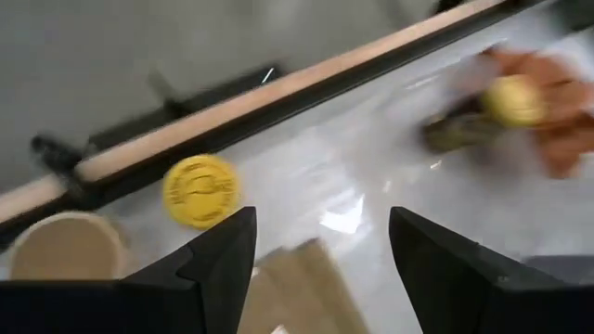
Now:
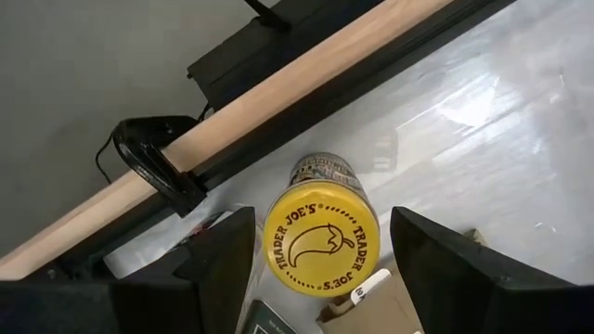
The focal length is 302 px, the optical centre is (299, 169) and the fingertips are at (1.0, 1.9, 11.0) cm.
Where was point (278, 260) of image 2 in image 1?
[173, 198]
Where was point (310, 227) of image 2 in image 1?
[196, 177]
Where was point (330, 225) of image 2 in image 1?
[209, 175]
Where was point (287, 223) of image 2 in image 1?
[180, 174]
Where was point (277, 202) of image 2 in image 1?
[171, 168]
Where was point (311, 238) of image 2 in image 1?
[196, 184]
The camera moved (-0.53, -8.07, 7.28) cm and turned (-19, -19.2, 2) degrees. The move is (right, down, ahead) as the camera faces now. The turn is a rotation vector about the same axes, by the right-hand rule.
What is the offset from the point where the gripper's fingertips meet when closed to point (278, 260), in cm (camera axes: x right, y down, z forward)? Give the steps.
Match in image 1: (173, 198)
Lens distortion: small
With the camera's turn undone = (173, 198) rotated by (19, 19.2, -2) degrees = (279, 100)
Shift in y = 100 − 260 = -160 px
Pixels from centre = 100 − 169 = -69 px
Depth = (focal length × move down − pixels from centre × move ahead) ÷ shift = (302 × (-8.07) − (-69) × 7.28) ÷ (-160) = (-2437.14 − (-502.32)) ÷ (-160) = -1934.82 ÷ (-160) = 12.1 cm
Right of the camera = (x − centre x) × depth ÷ focal length = (278 − 299) × 12.1 ÷ 302 = -0.8 cm
Down from the camera = (y − centre y) × depth ÷ focal length = (260 − 169) × 12.1 ÷ 302 = 3.6 cm
From the fingertips = (right, down, depth) − fingertips = (-0.8, 3.6, 12.1) − (1.0, 1.9, 11.0) = (-1.8, 1.7, 1.1) cm
If I closed now, would that point be between the fingertips? no
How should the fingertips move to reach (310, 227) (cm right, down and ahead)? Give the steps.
Match in image 1: (196, 177)
Lens distortion: small
With the camera's turn undone = (196, 177) rotated by (19, 19.2, -2) degrees = (298, 77)
Shift in y = 77 − 227 = -150 px
Pixels from centre = 77 − 169 = -92 px
Depth = (focal length × move down − pixels from centre × move ahead) ÷ shift = (302 × (-8.07) − (-92) × 7.28) ÷ (-150) = (-2437.14 − (-669.76)) ÷ (-150) = -1767.38 ÷ (-150) = 11.8 cm
Right of the camera = (x − centre x) × depth ÷ focal length = (310 − 299) × 11.8 ÷ 302 = 0.4 cm
Down from the camera = (y − centre y) × depth ÷ focal length = (227 − 169) × 11.8 ÷ 302 = 2.3 cm
From the fingertips = (right, down, depth) − fingertips = (0.4, 2.3, 11.8) − (1.0, 1.9, 11.0) = (-0.6, 0.4, 0.8) cm
If I closed now, would that point be between the fingertips? maybe
